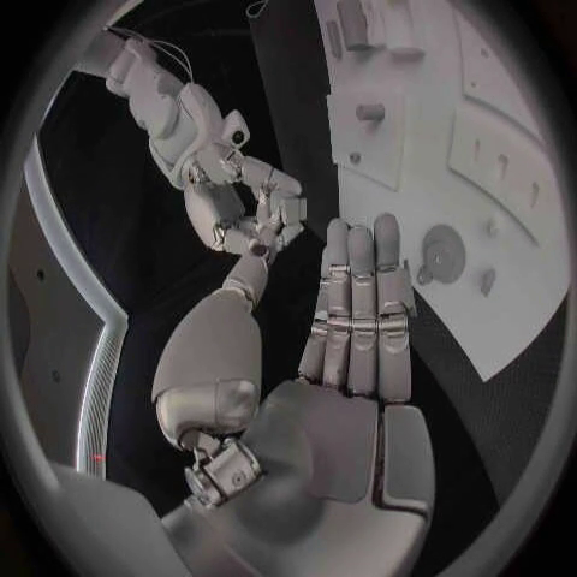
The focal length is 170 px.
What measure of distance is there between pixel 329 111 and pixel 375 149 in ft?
0.35

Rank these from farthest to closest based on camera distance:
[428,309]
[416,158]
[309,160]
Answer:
[309,160] → [428,309] → [416,158]

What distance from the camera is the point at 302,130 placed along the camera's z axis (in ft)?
1.12

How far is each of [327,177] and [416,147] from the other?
242mm

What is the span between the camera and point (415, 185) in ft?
0.50

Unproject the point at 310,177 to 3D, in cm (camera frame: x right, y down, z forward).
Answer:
(5.6, -25.4, 42.8)

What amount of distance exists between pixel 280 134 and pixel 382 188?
1.438 feet

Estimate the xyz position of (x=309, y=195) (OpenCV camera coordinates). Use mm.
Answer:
(59, -236, 488)

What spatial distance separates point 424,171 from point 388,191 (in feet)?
0.21

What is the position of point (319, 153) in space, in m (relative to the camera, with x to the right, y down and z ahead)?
(0.065, -0.249, 0.327)

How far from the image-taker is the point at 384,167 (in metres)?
0.18

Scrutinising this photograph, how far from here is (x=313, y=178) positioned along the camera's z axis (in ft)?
1.37

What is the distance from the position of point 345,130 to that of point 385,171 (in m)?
0.09

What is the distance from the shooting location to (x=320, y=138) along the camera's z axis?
0.964 ft

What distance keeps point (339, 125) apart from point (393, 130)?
107mm

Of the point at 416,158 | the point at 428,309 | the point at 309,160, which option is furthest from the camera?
the point at 309,160

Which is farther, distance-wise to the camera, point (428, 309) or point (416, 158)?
point (428, 309)

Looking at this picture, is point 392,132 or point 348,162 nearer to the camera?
point 392,132

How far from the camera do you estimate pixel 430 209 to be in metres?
0.15

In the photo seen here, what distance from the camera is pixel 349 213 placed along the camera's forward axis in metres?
0.33

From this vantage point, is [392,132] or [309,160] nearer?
[392,132]

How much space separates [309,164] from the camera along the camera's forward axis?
0.40 m

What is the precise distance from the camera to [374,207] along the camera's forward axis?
9.62 inches
